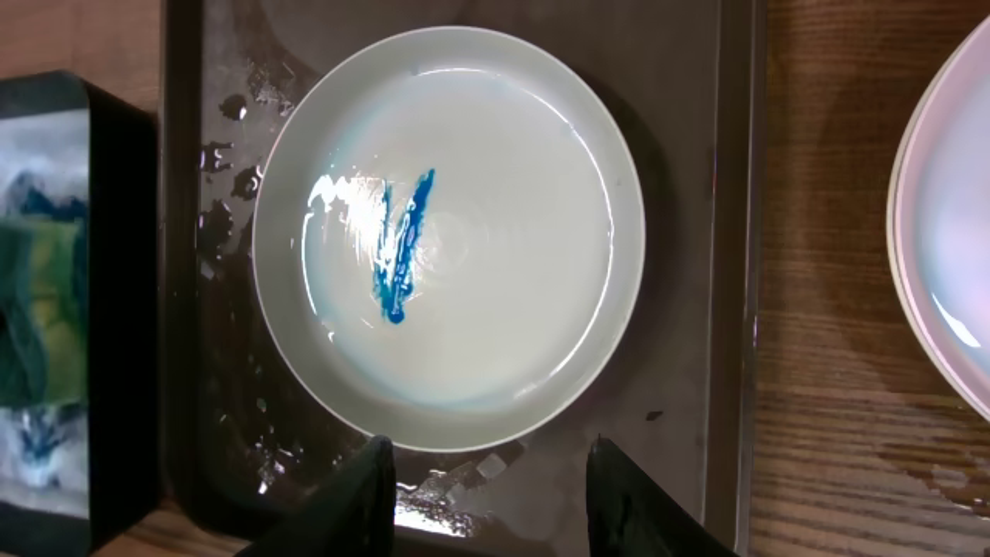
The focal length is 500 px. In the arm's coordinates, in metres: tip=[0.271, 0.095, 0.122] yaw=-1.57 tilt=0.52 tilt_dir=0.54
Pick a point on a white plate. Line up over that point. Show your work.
White plate: pixel (449, 215)
Spot straight below the gripper: (573, 361)
Offset right in the image ≈ -0.059 m
Offset up in the image ≈ 0.064 m
Image right, in the arm's axes = (cos(yaw), sin(yaw)) = (cos(-1.57), sin(-1.57)) = (0.001, -1.000)
Image up, in the arm's axes = (-sin(yaw), cos(yaw)) = (1.000, 0.001)
Move = offset right × image right + offset up × image up = -0.059 × (0.001, -1.000) + 0.064 × (1.000, 0.001) = (0.064, 0.059) m
Target = tip + move = (0.271, 0.095) + (0.064, 0.059) = (0.335, 0.154) m
Distance to move = √(0.064² + 0.059²) = 0.087 m
Lined up already (within 0.02 m)? 0.087 ≥ 0.02, so no
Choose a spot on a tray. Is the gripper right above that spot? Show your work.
Tray: pixel (665, 54)
Spot straight below the gripper: (573, 361)
Offset right in the image ≈ 0.038 m
Offset up in the image ≈ 0.129 m
Image right, in the arm's axes = (cos(yaw), sin(yaw)) = (cos(-1.57), sin(-1.57)) = (0.001, -1.000)
Image up, in the arm's axes = (-sin(yaw), cos(yaw)) = (1.000, 0.001)
Move = offset right × image right + offset up × image up = 0.038 × (0.001, -1.000) + 0.129 × (1.000, 0.001) = (0.129, -0.038) m
Target = tip + move = (0.271, 0.095) + (0.129, -0.038) = (0.400, 0.057) m
Distance to move = √(0.129² + (-0.038)²) = 0.134 m
Lined up (within 0.02 m)? 0.134 ≥ 0.02, so no
